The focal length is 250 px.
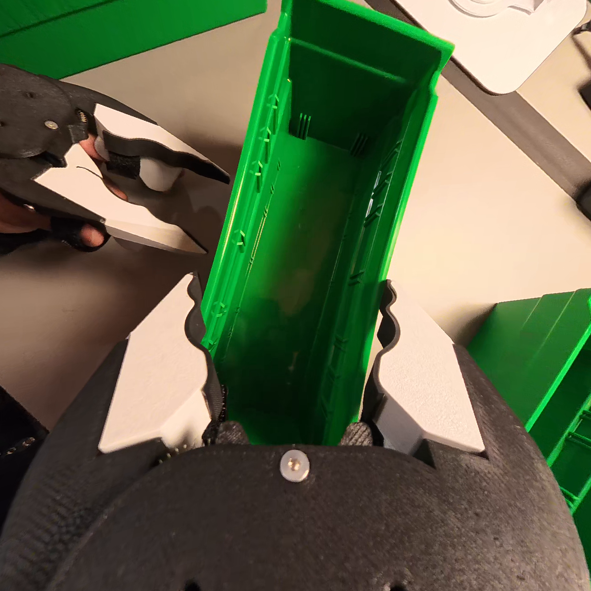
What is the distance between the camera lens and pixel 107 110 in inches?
7.27

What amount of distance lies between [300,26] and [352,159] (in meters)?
0.10

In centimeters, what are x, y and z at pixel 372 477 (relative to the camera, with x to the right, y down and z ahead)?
(1.5, 3.6, 4.9)

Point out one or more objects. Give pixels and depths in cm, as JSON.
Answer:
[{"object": "topmost bin", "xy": [307, 239], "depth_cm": 22.3}, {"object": "tan table", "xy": [479, 223], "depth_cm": 27.6}]

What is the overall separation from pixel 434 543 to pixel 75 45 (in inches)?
16.24

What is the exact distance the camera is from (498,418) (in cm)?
6.4

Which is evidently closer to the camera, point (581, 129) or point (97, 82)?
point (97, 82)

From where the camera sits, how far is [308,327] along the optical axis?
0.715ft

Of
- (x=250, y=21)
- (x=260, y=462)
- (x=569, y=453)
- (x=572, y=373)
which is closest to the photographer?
(x=260, y=462)

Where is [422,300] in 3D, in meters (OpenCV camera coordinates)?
(0.139, 0.006, 0.271)

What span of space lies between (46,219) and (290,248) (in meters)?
0.18

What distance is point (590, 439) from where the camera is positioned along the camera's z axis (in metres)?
0.20

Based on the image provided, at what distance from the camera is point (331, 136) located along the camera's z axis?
22.7 centimetres

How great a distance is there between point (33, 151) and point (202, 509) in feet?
0.70

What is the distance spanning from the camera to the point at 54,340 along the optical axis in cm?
25.2

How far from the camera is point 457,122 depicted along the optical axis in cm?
27.9

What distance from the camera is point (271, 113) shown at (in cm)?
16.1

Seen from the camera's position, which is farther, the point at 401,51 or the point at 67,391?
the point at 67,391
